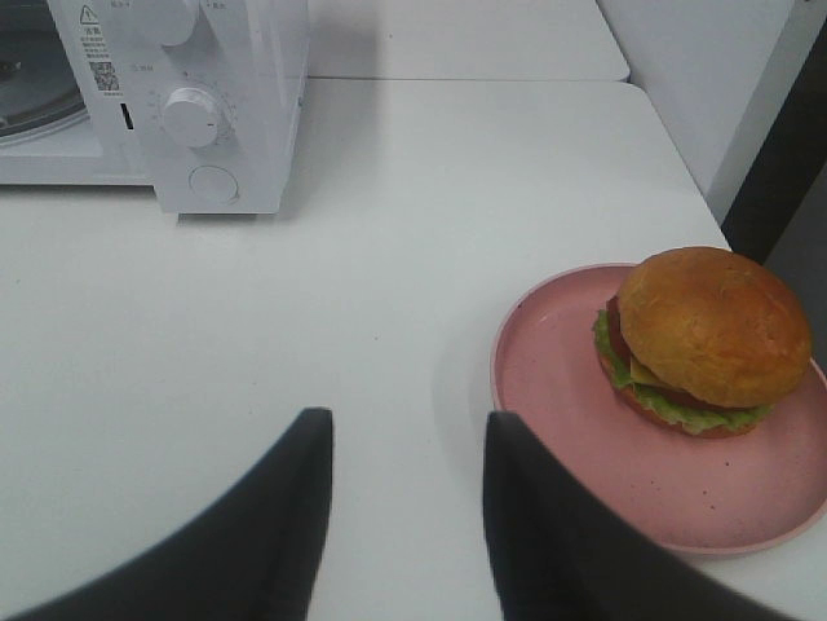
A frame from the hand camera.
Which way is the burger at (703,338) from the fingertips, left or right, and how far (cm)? Estimate: 15.2 cm right.
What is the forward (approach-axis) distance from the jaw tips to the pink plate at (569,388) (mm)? 254 mm or so.
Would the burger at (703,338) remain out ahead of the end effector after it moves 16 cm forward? Yes.
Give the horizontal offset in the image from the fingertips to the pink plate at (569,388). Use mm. Approximately 103 mm right.
